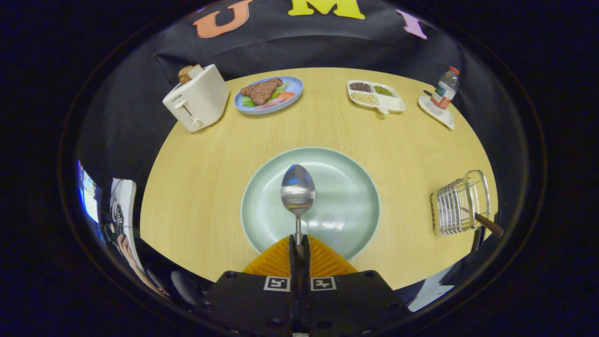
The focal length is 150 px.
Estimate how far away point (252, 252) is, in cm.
19.4
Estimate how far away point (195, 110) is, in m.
0.26
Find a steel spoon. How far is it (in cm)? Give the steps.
Location: (298, 191)
Edges: (286, 208), (314, 199)
Apparent size = √((314 − 286)² + (208 − 199)²) = 29 px
Physical size ≈ 3.3 cm
Distance from the camera = focal length × physical size / apparent size = 150 × 3.3 / 29 = 17.1 cm
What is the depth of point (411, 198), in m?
0.21
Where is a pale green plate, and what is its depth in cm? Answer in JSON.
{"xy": [339, 220], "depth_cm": 20.8}
